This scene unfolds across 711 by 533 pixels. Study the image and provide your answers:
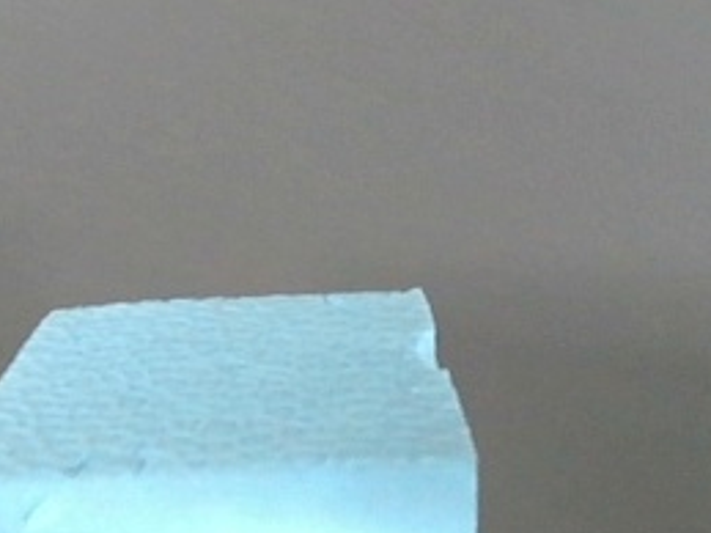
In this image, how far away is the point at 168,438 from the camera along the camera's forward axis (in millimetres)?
118

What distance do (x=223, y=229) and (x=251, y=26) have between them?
0.074 m

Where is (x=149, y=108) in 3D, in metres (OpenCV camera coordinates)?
(-0.074, -0.056, 0.374)

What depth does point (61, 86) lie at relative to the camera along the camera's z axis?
14.64 inches

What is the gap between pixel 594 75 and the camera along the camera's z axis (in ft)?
1.223

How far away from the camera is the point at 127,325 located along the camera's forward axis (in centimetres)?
15.3

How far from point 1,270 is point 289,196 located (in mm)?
110

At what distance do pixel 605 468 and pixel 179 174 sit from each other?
0.630ft

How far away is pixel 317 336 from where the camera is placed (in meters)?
0.146

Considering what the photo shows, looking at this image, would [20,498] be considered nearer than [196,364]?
Yes

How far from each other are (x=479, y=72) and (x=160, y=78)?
0.112 metres

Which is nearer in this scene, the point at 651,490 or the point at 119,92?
the point at 119,92

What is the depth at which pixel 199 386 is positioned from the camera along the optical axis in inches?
5.21

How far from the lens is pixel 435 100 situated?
37.5 centimetres

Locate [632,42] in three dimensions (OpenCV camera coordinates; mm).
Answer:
(96, -78, 370)

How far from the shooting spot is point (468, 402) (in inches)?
15.79

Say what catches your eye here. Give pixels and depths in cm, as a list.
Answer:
- blue block [207,501]: 11.1 cm

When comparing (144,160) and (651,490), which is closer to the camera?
(144,160)
